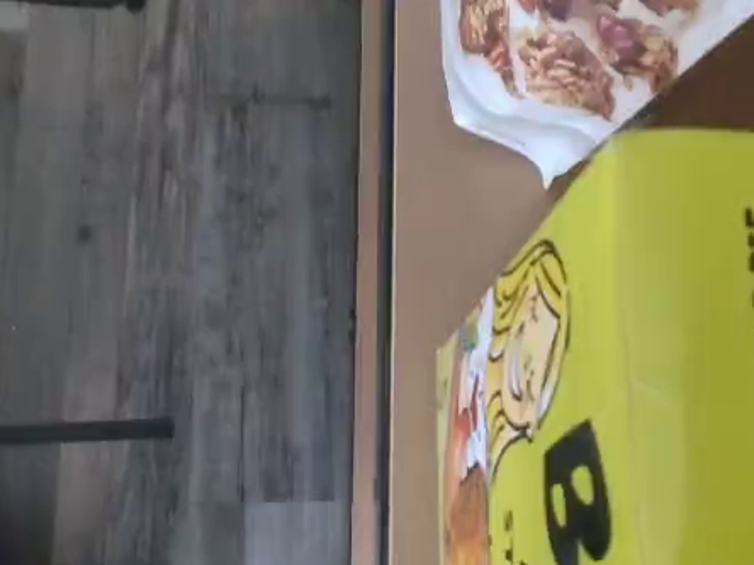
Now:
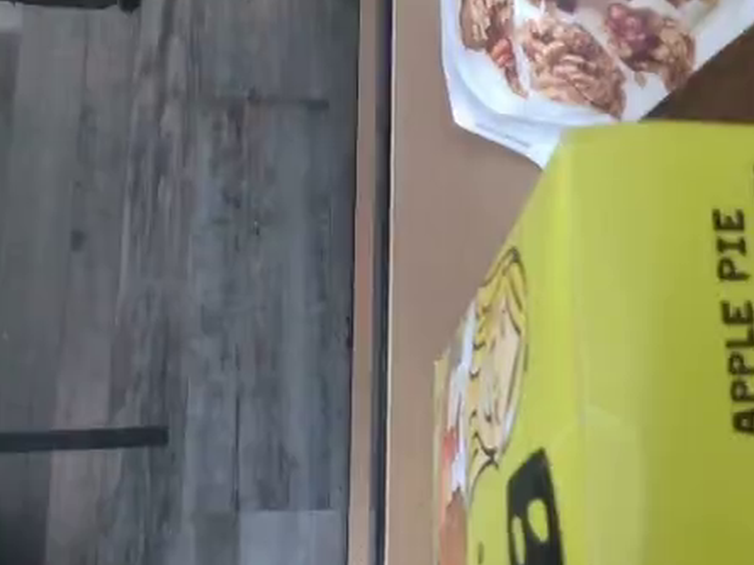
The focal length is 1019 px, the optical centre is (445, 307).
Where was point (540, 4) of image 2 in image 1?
[534, 12]
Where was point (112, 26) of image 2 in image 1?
[118, 24]
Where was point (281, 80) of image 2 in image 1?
[284, 78]
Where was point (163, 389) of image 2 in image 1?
[169, 382]
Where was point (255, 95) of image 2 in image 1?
[258, 93]
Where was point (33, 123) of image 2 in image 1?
[40, 120]
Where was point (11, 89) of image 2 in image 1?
[18, 87]
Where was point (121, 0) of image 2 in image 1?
[126, 0]
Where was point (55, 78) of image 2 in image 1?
[61, 77]
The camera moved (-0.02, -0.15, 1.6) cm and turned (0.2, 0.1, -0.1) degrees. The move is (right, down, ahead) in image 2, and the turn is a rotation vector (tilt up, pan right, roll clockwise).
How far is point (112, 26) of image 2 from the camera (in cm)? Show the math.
In image 1: (118, 24)
Lens distortion: small
With the camera's turn undone = (118, 24) rotated by (-0.2, -0.1, 0.1) degrees = (117, 27)
Shift in x = 117 - 112 = 5 px, too small to triangulate
Estimated depth ~ 108.0 cm
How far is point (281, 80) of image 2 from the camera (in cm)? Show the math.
In image 1: (284, 78)
Lens distortion: small
With the camera's turn undone = (284, 78) rotated by (-0.2, -0.1, 0.1) degrees = (283, 81)
Shift in x = 283 - 281 = 2 px, too small to triangulate
Estimated depth ~ 108.3 cm
